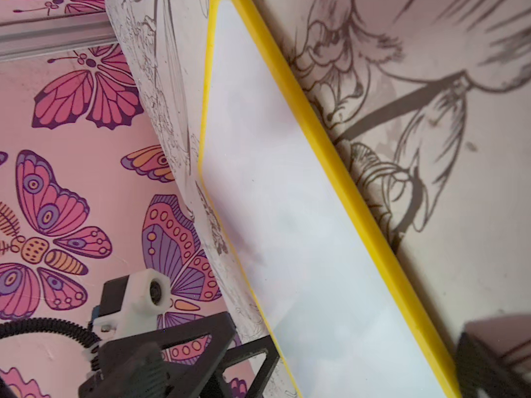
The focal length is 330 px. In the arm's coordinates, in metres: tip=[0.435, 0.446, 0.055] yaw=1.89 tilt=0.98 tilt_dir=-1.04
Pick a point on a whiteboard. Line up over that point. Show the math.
Whiteboard: at (306, 268)
Where the gripper would land: (397, 300)
Offset right in the picture ≈ -0.055 m
Offset up in the picture ≈ -0.042 m (measured in the arm's xy plane; from this camera angle, the point appears above the landing spot)
Picture right, in the arm's axes = (cos(yaw), sin(yaw)) = (cos(1.89), sin(1.89)) = (-0.314, 0.949)
Picture up, in the arm's axes = (-sin(yaw), cos(yaw)) = (-0.949, -0.314)
Move = offset right × picture right + offset up × picture up = -0.055 × (-0.314, 0.949) + (-0.042) × (-0.949, -0.314) = (0.057, -0.039) m
Target = tip + move = (0.435, 0.446) + (0.057, -0.039) = (0.492, 0.407) m
Length of the move = √(0.057² + (-0.039)²) = 0.069 m
Already lined up (within 0.02 m)? 0.069 ≥ 0.02, so no
